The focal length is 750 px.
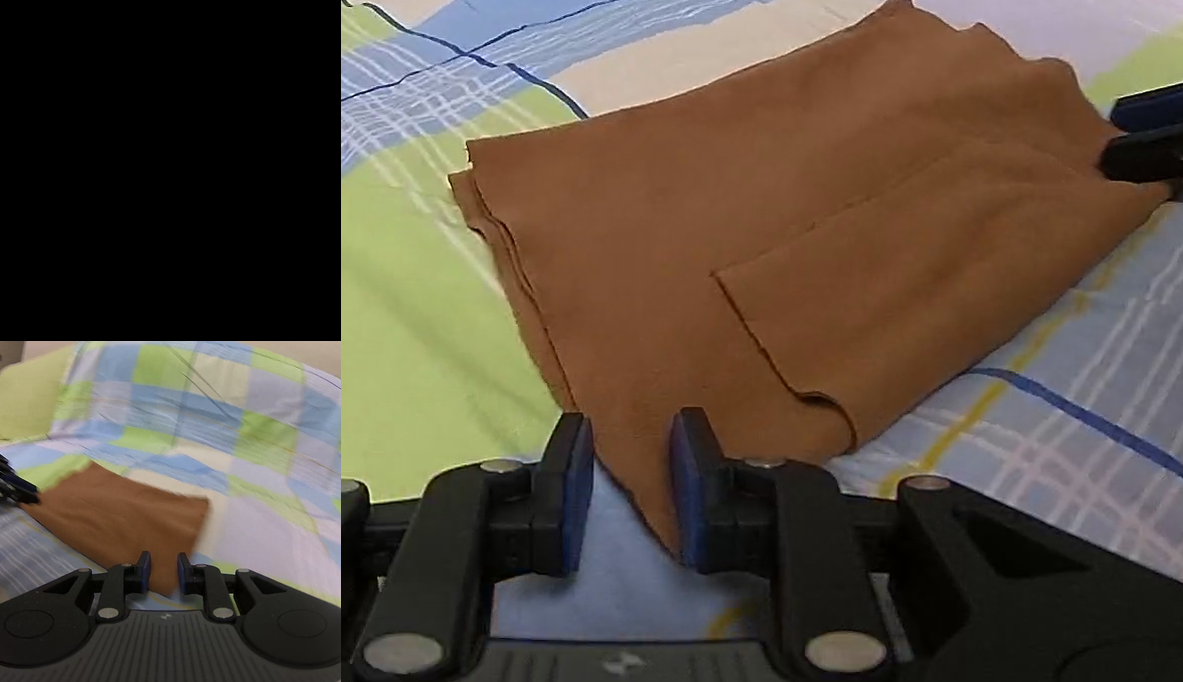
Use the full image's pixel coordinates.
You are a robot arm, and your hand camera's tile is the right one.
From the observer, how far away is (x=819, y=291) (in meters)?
0.18

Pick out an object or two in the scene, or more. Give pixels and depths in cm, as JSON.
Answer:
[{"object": "brown folded garment", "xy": [810, 248], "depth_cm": 18.8}]

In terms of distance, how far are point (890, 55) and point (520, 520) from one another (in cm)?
23.1

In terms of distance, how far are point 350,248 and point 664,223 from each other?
0.317ft

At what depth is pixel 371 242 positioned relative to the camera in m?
0.20

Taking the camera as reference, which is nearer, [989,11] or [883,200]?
[883,200]

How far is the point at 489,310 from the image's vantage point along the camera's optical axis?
0.18m

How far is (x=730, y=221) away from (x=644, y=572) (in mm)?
104

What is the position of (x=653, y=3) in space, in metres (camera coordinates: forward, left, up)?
(0.335, 0.049, 0.163)

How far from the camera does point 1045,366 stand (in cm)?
16.7

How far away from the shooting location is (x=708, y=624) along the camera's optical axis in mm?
120

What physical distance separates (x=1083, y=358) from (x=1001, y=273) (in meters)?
0.03

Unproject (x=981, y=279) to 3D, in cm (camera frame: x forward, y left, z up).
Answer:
(18.0, -5.4, 1.4)

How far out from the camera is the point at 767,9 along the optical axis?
328 millimetres

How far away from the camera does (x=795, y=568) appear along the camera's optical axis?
3.16 inches

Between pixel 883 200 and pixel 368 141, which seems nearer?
pixel 883 200

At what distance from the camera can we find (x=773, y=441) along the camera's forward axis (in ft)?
0.50

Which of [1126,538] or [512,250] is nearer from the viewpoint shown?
[1126,538]
